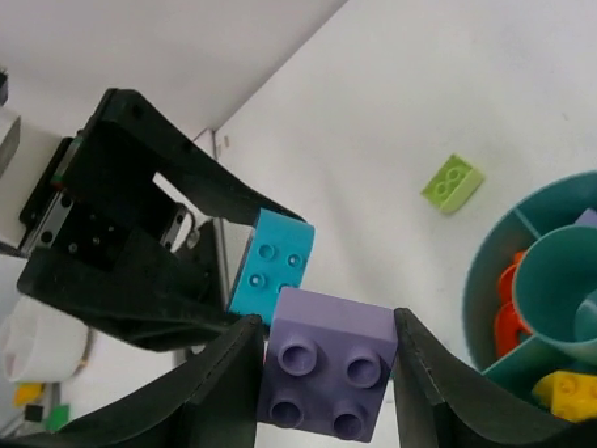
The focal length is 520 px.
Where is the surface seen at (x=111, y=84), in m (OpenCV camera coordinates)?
(-0.273, -0.204, 0.801)

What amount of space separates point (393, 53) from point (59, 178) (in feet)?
1.50

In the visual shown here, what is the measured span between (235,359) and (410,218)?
0.41 metres

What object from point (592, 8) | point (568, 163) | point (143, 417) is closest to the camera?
point (143, 417)

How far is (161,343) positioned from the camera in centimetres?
30.5

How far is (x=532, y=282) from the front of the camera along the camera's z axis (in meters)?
0.27

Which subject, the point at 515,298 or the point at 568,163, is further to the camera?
the point at 568,163

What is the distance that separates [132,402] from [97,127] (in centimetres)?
21.3

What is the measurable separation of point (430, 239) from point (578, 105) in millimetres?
165

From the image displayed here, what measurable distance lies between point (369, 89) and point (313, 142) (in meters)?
0.10

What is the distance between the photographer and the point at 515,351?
10.73 inches

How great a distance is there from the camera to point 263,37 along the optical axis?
0.78 meters

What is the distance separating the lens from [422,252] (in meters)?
0.47

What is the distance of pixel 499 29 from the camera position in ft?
1.65

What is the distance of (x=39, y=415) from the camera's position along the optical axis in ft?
3.06

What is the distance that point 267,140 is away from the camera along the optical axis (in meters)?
0.74

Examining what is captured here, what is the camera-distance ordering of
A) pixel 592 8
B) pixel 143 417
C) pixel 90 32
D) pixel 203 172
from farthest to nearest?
1. pixel 90 32
2. pixel 592 8
3. pixel 203 172
4. pixel 143 417

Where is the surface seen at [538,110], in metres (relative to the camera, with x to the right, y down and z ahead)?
(0.207, -0.098, 0.433)

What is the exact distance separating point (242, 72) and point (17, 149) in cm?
60.3

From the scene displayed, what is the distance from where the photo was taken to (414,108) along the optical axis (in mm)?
547

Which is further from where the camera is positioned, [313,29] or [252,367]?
[313,29]

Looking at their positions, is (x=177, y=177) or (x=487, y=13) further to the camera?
(x=487, y=13)

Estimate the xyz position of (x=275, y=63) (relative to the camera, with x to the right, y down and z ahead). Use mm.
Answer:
(-33, -244, 811)
